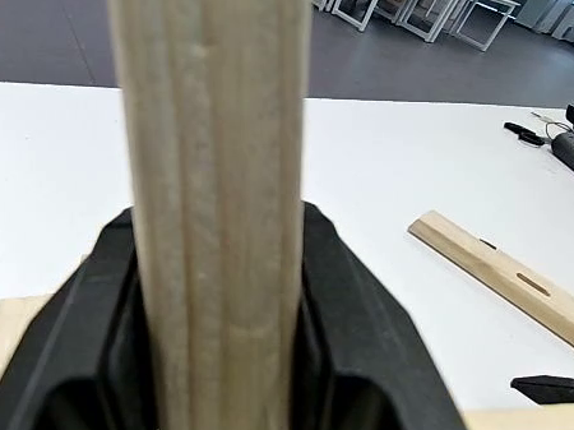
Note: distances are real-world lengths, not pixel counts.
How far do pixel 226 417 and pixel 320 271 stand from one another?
0.030 m

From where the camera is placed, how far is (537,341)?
35.9cm

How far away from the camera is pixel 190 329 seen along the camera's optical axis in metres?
0.060

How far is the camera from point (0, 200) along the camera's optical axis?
0.896ft

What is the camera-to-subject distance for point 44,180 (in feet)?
0.996

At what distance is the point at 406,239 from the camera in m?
0.418

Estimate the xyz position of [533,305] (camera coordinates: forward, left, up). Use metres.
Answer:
(0.377, -0.220, -0.080)

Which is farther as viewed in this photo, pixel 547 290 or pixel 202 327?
pixel 547 290

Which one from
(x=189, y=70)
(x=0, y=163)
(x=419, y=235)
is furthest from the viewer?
(x=419, y=235)

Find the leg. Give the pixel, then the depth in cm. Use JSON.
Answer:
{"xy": [212, 193], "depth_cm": 5.4}

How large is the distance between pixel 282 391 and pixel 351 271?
2.3 centimetres

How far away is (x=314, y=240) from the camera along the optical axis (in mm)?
71

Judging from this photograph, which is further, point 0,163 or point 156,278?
point 0,163

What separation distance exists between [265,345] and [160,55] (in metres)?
0.045

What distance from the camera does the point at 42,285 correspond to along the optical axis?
0.236m

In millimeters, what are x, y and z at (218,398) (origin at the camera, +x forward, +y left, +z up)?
(65, 11, -30)

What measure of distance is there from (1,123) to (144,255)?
15.21 inches

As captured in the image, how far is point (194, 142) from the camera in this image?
2.06 inches
